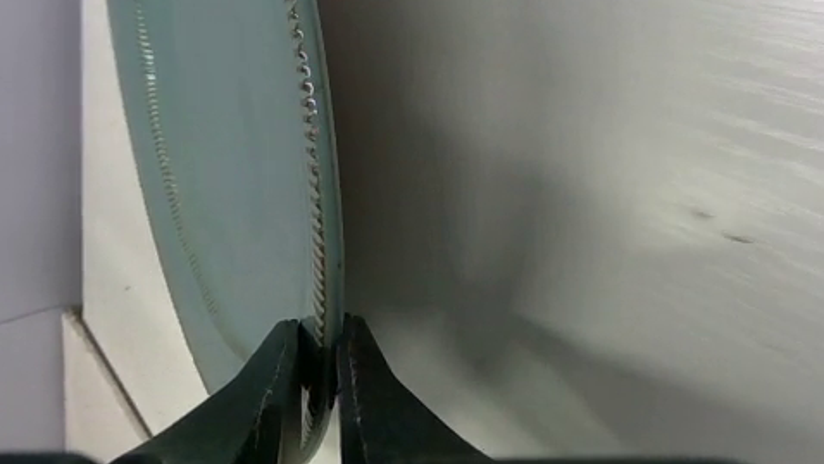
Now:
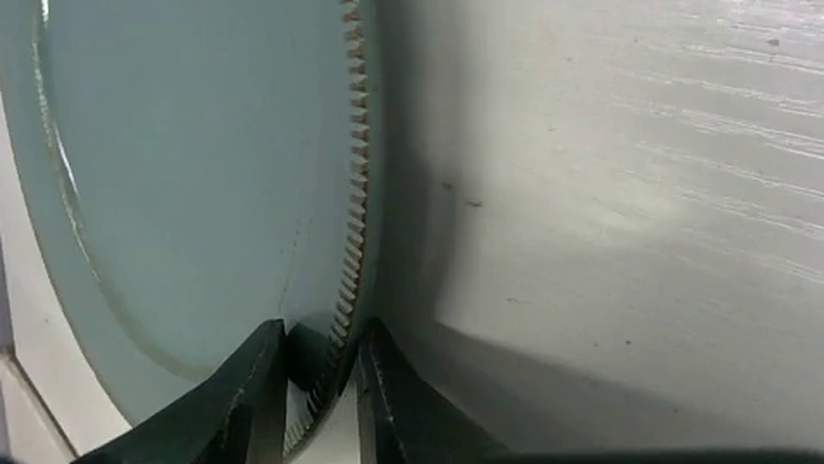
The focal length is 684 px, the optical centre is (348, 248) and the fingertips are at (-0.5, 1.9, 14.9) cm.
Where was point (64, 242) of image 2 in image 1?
[164, 214]
